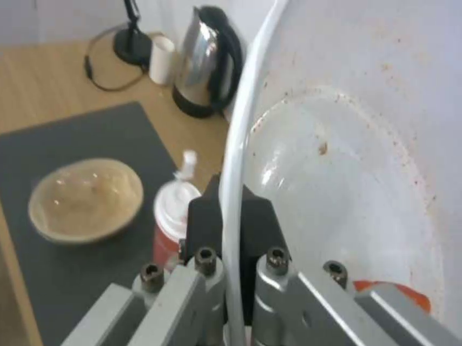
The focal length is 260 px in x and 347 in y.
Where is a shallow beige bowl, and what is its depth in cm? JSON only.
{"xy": [82, 203], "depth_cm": 57.1}
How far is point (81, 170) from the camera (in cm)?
56.2
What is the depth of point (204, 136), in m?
0.842
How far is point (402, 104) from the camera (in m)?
0.178
